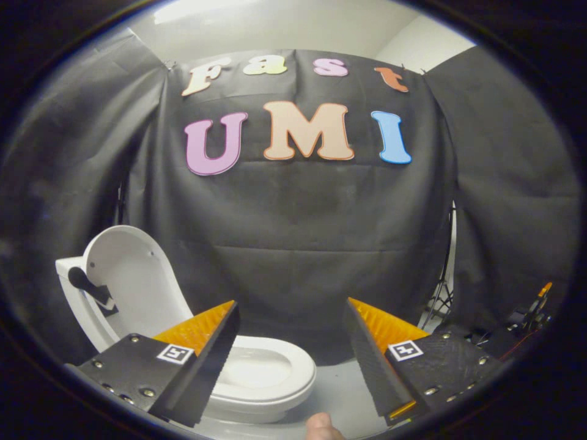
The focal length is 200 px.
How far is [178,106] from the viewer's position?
82.1cm

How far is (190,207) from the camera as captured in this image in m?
0.793

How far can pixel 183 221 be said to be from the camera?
31.18 inches

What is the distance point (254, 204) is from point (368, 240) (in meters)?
0.482

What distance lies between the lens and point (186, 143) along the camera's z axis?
31.95 inches

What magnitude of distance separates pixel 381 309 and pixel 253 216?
0.728 metres

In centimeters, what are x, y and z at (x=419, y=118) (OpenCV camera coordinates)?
(64.7, -60.9, 75.3)

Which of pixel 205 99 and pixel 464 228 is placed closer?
pixel 464 228

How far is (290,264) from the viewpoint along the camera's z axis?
76.2 centimetres

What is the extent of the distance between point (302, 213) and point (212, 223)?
14.73 inches

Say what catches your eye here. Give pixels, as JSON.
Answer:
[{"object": "toilet lid", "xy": [132, 283]}, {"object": "floor", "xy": [337, 390]}, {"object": "tank", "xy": [70, 288]}, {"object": "toilet bowl", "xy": [264, 373]}]

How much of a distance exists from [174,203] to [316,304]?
802 millimetres

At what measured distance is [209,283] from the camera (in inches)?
30.53

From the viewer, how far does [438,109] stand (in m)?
0.741

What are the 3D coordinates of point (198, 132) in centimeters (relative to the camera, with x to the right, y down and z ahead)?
(-45.8, -49.2, 80.7)

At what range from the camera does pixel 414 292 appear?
0.774 meters
